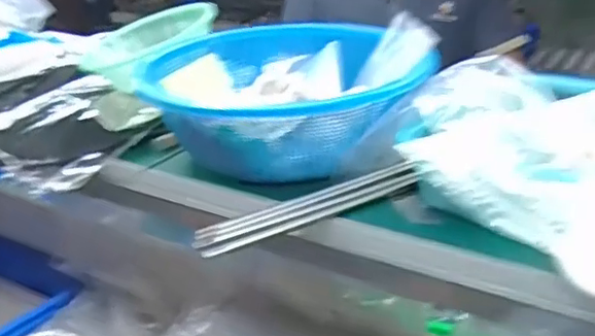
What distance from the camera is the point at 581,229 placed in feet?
1.333

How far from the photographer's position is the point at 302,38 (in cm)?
71.5

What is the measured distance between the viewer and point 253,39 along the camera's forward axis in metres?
0.702

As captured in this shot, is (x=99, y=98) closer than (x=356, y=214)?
No

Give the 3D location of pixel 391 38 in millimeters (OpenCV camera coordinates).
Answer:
(97, -134, 655)

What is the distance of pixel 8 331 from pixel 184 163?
1.608ft

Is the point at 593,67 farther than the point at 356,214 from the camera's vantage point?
Yes

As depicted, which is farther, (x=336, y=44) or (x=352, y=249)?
(x=336, y=44)

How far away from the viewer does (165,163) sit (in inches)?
24.52

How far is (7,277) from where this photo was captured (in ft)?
4.032

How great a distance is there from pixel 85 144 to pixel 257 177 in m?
0.241

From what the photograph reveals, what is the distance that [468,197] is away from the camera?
1.294ft

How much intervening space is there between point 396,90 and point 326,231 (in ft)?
0.450

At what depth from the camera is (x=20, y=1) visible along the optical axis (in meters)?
1.061

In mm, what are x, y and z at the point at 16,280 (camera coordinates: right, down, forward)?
(-549, 221, 1239)

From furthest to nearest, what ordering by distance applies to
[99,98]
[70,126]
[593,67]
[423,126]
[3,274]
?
[593,67] > [3,274] > [99,98] > [70,126] > [423,126]

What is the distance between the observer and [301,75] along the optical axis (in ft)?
2.319

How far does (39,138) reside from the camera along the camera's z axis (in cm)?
66.4

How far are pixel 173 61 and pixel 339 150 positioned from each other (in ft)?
0.724

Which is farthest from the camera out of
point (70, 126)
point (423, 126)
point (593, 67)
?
point (593, 67)

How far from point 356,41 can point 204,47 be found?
6.67 inches

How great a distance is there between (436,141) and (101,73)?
0.451 meters

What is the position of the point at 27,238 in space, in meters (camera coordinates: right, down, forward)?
(-0.522, 0.136, 1.222)
